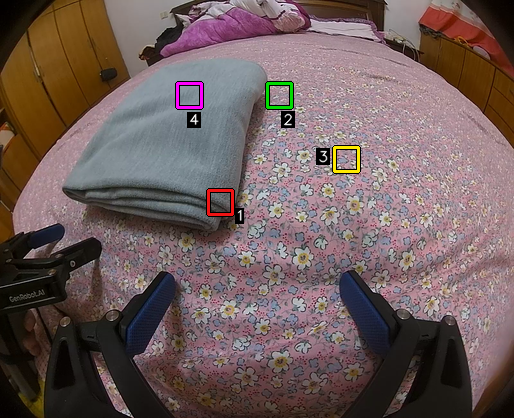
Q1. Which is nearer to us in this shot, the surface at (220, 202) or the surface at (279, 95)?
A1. the surface at (220, 202)

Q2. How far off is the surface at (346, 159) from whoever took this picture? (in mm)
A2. about 137 millimetres

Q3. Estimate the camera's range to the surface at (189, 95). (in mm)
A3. about 138 millimetres

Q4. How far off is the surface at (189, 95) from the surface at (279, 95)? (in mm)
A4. about 115 millimetres

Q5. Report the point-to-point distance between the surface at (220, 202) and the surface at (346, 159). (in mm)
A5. about 99 millimetres

